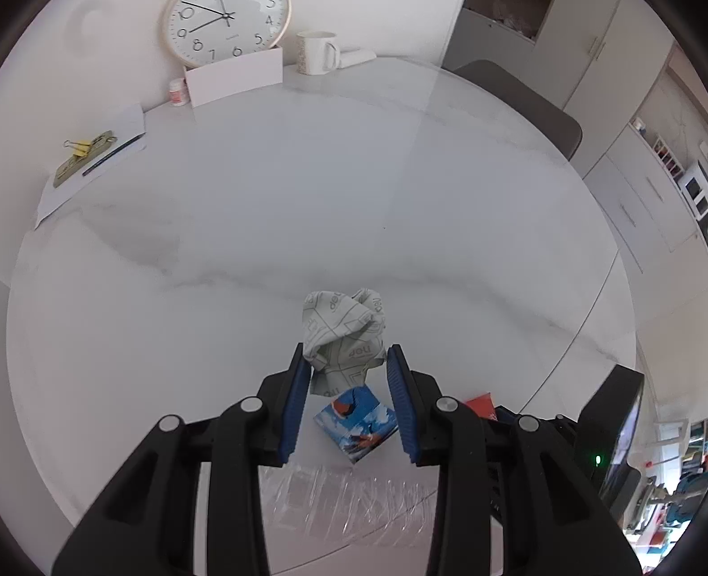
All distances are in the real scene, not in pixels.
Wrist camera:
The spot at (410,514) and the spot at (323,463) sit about 0.096 metres from each other.
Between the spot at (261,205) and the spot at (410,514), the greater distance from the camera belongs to the spot at (261,205).
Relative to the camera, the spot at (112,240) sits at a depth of 0.252 metres.
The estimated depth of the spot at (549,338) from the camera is 0.276 metres.
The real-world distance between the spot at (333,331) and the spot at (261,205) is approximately 0.237 metres.
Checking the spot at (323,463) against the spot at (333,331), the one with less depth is the spot at (333,331).
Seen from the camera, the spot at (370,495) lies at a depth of 0.187 metres.
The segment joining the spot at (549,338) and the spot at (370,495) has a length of 0.270 metres.
